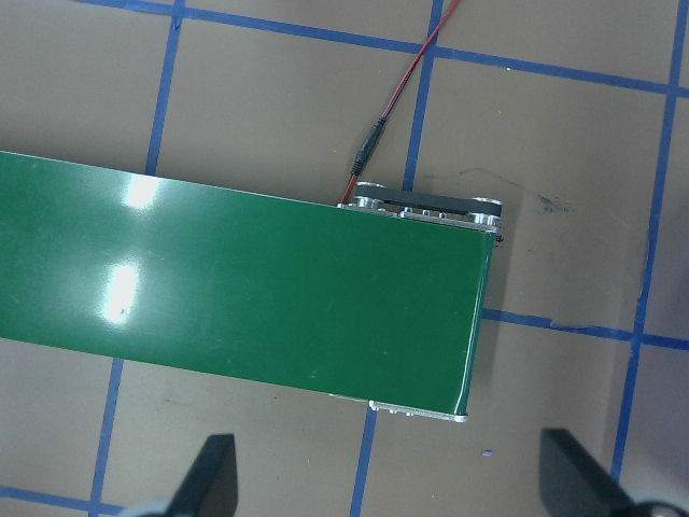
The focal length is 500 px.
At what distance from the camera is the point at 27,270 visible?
404 mm

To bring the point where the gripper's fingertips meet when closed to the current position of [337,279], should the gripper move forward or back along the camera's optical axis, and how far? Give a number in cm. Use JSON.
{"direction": "forward", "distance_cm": 24.4}

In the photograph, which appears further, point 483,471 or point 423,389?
point 483,471

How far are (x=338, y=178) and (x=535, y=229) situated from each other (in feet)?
0.64

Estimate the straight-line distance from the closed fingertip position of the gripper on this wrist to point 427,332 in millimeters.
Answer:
249

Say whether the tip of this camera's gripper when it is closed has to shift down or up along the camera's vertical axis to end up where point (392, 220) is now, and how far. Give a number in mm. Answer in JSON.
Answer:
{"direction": "up", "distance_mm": 88}

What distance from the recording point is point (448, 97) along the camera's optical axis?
18.62 inches

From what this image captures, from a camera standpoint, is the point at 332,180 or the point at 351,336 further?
the point at 332,180

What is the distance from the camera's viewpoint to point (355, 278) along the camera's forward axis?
1.324 ft

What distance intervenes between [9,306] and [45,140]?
0.17 m

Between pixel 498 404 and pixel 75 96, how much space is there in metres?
0.50

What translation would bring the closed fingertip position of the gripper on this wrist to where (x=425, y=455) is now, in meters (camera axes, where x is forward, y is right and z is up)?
(0.311, 0.060, -0.129)

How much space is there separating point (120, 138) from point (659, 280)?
1.740ft

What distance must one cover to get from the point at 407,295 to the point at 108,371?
293 millimetres

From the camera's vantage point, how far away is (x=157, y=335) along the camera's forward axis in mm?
404

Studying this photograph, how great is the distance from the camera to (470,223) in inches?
15.99

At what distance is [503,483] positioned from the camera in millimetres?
472

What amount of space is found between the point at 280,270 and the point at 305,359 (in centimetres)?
7.4

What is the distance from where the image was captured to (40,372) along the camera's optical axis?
1.538 ft

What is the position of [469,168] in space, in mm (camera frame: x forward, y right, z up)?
(473, 113, 82)

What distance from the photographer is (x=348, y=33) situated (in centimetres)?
47.2

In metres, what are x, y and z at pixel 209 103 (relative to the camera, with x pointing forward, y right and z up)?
(0.472, -0.134, 0.144)

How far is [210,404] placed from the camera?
1.541ft

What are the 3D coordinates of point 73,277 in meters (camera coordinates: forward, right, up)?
(0.404, -0.226, -0.018)

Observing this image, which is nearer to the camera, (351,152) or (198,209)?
(198,209)
